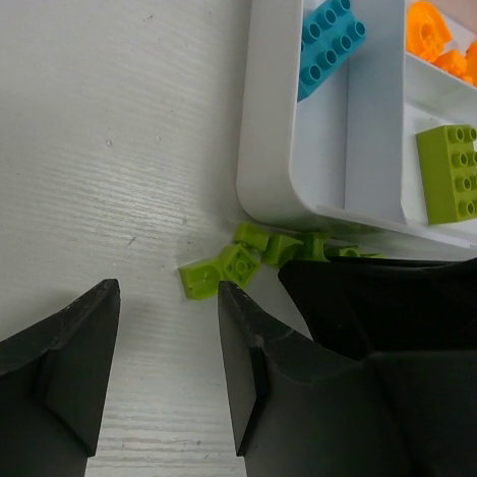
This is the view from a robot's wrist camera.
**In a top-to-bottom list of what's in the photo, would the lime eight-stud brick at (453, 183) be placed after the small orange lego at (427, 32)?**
yes

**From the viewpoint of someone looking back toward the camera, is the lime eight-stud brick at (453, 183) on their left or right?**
left

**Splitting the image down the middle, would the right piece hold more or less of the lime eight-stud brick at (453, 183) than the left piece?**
more

